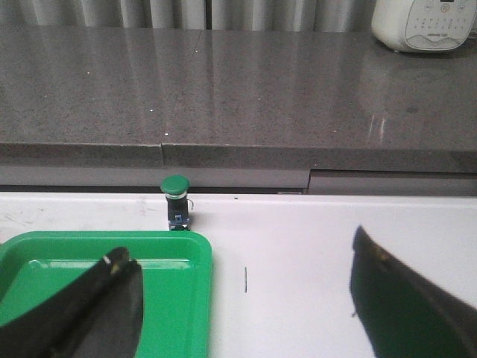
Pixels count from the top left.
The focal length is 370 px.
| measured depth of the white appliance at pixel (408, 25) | 33 inches |
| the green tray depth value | 19 inches |
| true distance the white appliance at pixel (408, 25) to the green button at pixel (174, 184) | 26 inches |
